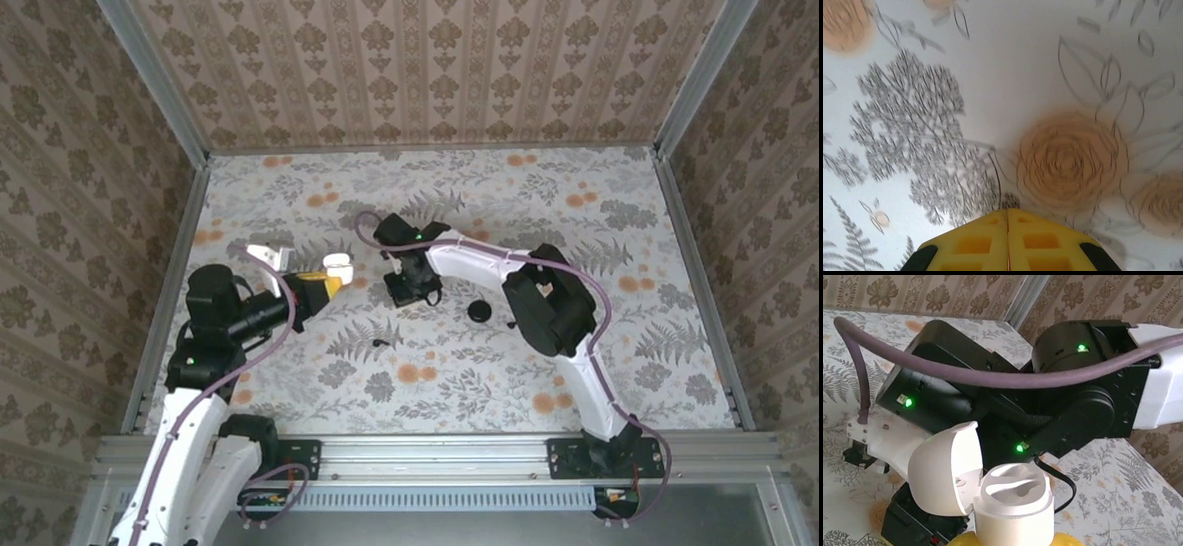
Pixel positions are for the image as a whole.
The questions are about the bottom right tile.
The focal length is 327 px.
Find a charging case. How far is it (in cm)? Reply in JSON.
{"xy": [1014, 505], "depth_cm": 7.7}
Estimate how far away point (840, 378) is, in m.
0.463
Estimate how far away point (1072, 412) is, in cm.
19.9
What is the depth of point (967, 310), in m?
0.849
